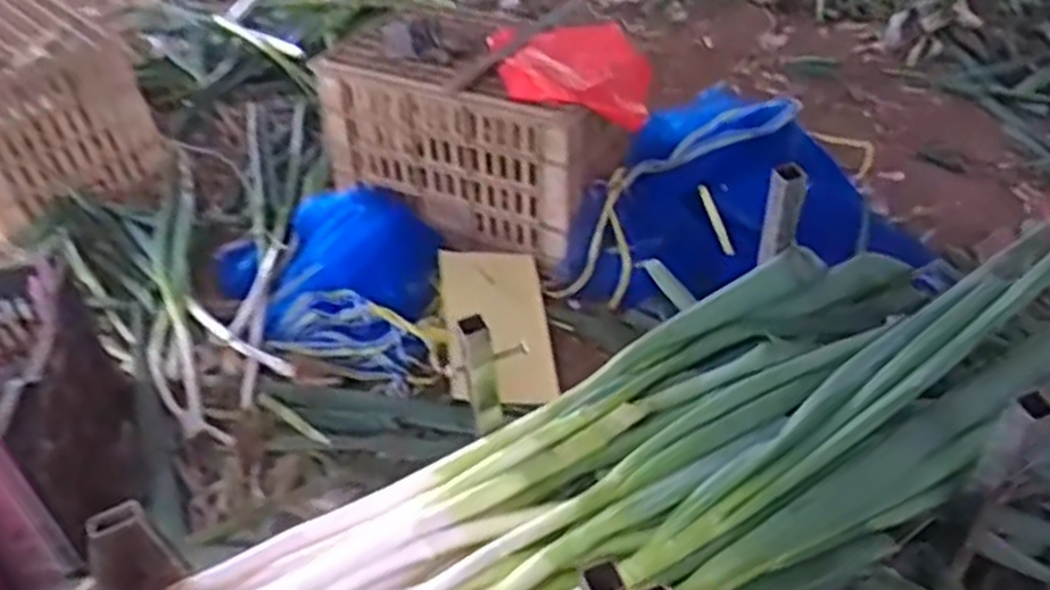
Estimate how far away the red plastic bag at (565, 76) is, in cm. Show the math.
Endpoints: (497, 69), (648, 109)
True size ≈ 26.4 cm
Size in pixels = √((648 − 497)² + (109 − 69)²) = 156 px
Focal length ≈ 840 px
Distance = focal length × true size / size in pixels = 840 × 26.4 / 156 = 142.2 cm
